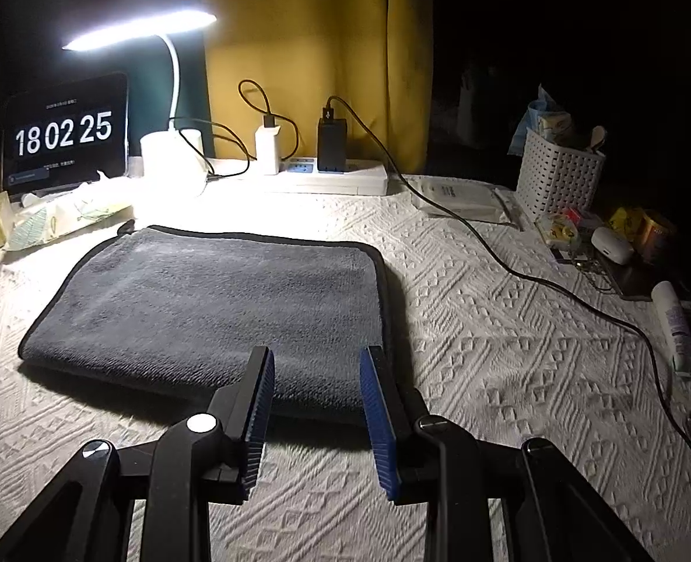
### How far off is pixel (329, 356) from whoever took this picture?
Roughly 24.1 centimetres

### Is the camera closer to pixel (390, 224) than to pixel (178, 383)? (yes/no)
No

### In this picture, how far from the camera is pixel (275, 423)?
Roughly 21.2 centimetres

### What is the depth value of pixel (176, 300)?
Roughly 27.6 centimetres

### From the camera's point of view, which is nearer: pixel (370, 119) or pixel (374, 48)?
Pixel (374, 48)

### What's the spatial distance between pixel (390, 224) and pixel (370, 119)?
Roughly 16.8 centimetres

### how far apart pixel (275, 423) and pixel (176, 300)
Roughly 13.7 centimetres

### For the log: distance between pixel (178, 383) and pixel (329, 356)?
Roughly 10.2 centimetres

